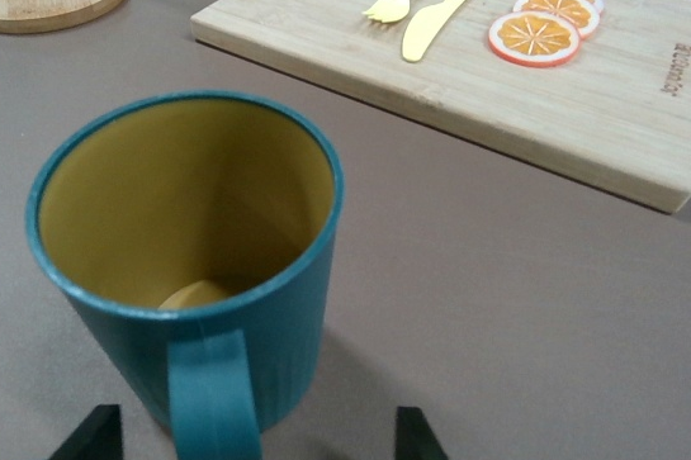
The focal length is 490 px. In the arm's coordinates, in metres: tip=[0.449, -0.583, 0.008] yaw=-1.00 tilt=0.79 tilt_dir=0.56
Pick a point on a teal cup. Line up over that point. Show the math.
Teal cup: at (181, 217)
Going straight down, the gripper lands at: (258, 437)
Error right in the picture ≈ -0.030 m
Error up in the picture ≈ 0.072 m
Picture right, in the arm's axes = (cos(yaw), sin(yaw)) = (cos(-1.00), sin(-1.00)) = (0.540, -0.841)
Picture up, in the arm's axes = (-sin(yaw), cos(yaw)) = (0.841, 0.540)
Move = error right * picture right + error up * picture up = -0.030 * (0.540, -0.841) + 0.072 * (0.841, 0.540) = (0.044, 0.064) m
New position = tip + move = (0.449, -0.583) + (0.044, 0.064) = (0.493, -0.519) m
Distance to move = sqrt(0.044^2 + 0.064^2) = 0.078 m
Lined up to begin with (within 0.02 m)? 0.078 >= 0.02, so no
